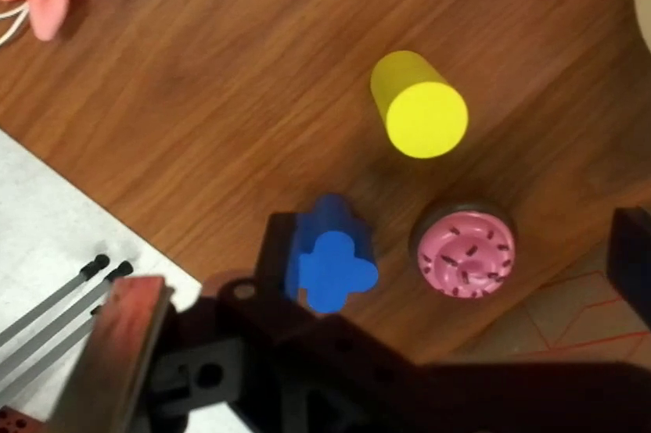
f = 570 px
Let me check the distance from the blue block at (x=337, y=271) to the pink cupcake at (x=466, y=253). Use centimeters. 5.7 centimeters
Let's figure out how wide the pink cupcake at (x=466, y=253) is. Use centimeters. My estimate is 4.6 centimeters.
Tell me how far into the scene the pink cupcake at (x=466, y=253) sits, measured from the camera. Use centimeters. I'd say 24.7 centimeters.
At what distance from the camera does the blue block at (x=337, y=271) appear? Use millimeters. About 256 millimeters from the camera.
